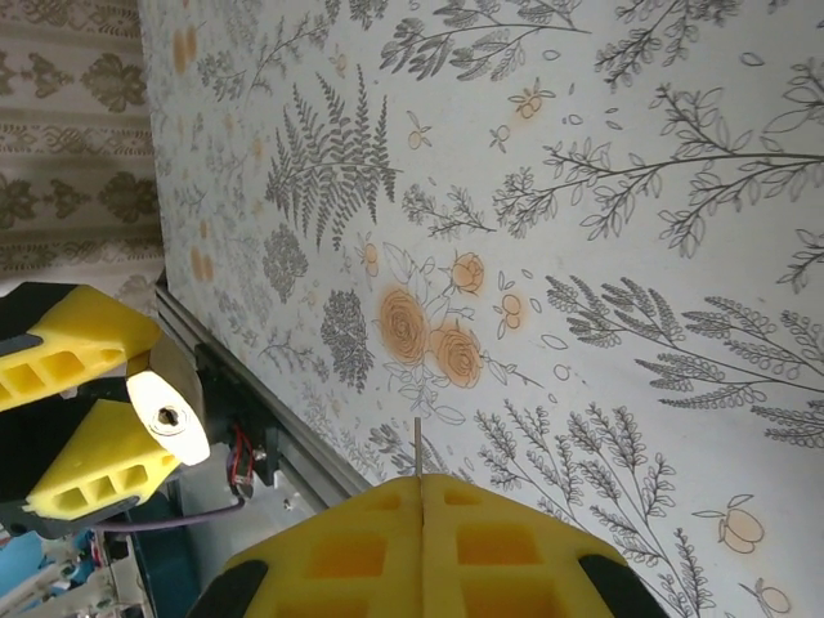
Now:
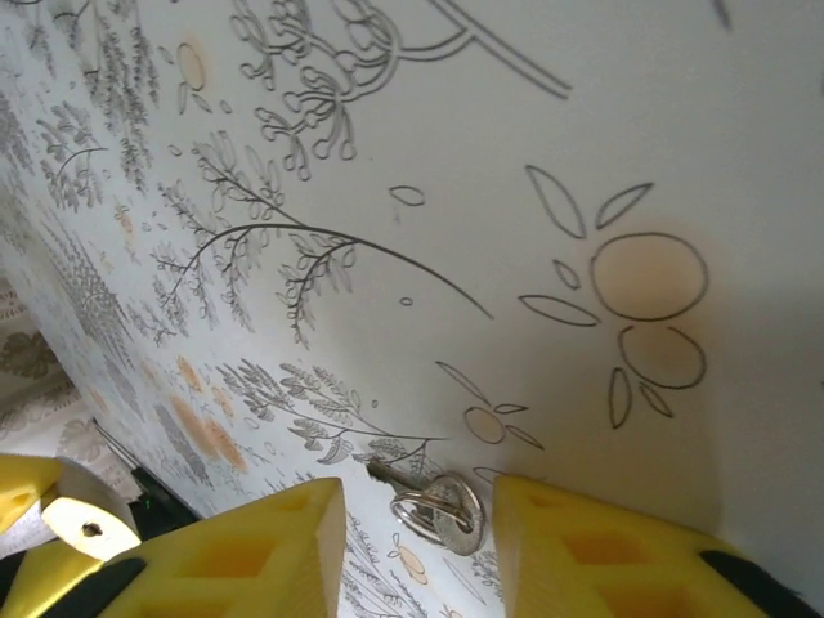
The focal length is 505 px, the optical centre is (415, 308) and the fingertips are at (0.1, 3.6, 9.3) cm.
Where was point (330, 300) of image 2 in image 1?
out of view
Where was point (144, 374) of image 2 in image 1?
[357, 257]
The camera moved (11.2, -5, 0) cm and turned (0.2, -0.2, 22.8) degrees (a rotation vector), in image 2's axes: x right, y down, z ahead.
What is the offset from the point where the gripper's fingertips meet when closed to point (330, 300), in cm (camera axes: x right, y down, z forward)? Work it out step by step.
In image 1: out of view, so can't triangulate
Depth ≈ 10.4 cm
Right of the camera = (x - centre x) × depth / focal length = (330 - 415) × 10.4 / 505 = -1.8 cm
Down from the camera = (y - centre y) × depth / focal length = (300 - 308) × 10.4 / 505 = -0.2 cm
From the fingertips = (right, down, depth) - fingertips = (-1.8, -0.2, 10.4) - (0.1, 3.6, 9.3) = (-1.9, -3.8, 1.1) cm
If I closed now, would that point be between the fingertips? no
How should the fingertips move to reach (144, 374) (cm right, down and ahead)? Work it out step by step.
In image 1: (357, 257)
Lens distortion: small
Corrected for the turn = (357, 257) rotated by (-0.2, 0.2, -22.8) degrees = (344, 285)
Disparity in x = 344 - 144 = 200 px
Pixels from centre = 344 - 415 = -71 px
Depth = (focal length × move right - pixels from centre × move ahead) / disparity = (505 × 11.2 - (-71) × 0) / 200 = (5656 - 0) / 200 = 5656 / 200 = 28.3 cm
Right of the camera ≈ -15.4 cm
Down from the camera ≈ 3.7 cm
From the fingertips = (right, down, depth) - fingertips = (-15.4, 3.7, 28.3) - (0.1, 3.6, 9.3) = (-15.5, 0.1, 19.0) cm
If I closed now, would that point be between the fingertips? no
